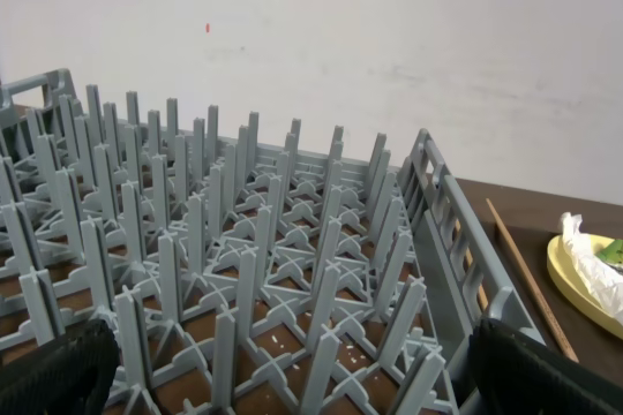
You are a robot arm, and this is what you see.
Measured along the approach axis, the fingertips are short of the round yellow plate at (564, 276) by 23.6 cm.
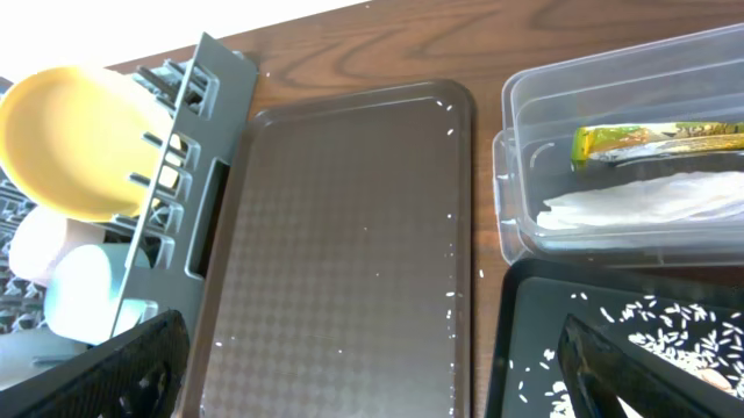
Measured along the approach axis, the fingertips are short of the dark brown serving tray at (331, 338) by 21.5 cm.
